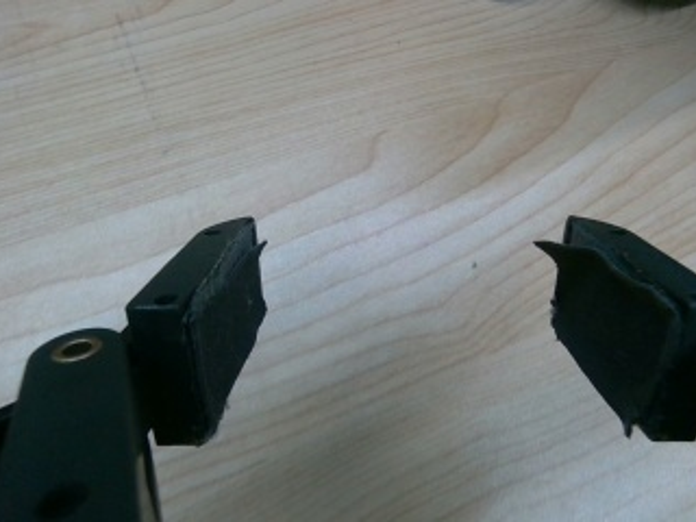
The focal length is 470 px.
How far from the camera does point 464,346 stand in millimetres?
135

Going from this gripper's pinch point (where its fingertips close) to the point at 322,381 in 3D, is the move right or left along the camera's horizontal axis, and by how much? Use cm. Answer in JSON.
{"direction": "left", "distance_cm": 1.8}

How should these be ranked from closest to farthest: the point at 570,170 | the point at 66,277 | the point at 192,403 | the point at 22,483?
the point at 22,483
the point at 192,403
the point at 66,277
the point at 570,170

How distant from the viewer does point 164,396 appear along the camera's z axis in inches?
3.04

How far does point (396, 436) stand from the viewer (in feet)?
0.407

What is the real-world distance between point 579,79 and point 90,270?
191 millimetres

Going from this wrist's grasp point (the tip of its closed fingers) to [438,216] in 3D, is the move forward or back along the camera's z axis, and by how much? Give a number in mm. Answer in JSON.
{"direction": "forward", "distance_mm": 47}

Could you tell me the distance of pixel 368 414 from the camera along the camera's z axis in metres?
0.126

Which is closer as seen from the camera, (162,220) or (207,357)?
(207,357)

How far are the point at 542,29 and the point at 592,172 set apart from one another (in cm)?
7.6

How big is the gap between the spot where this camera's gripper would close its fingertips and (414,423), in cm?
5.2

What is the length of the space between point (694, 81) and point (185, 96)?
0.673ft

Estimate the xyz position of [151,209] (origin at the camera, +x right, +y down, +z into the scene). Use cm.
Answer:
(-6.1, -1.6, 15.2)

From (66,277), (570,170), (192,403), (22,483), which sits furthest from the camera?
(570,170)

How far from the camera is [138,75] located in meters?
0.177

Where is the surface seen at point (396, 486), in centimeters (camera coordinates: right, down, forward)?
(1.2, 5.7, 11.9)

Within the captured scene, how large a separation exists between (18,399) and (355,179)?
0.115 meters

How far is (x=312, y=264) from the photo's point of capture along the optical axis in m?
0.145

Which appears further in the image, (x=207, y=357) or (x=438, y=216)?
(x=438, y=216)

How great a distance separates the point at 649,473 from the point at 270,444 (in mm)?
101

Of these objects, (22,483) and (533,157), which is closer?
(22,483)

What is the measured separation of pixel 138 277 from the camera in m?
0.142

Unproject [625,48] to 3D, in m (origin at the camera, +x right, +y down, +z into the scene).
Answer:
(0.120, -0.092, 0.195)

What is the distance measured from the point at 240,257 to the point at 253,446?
0.055 m

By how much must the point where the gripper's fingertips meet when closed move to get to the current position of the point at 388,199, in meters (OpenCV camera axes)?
(0.002, -0.016, 0.050)

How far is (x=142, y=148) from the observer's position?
16.2 centimetres

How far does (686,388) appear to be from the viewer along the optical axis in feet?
0.231
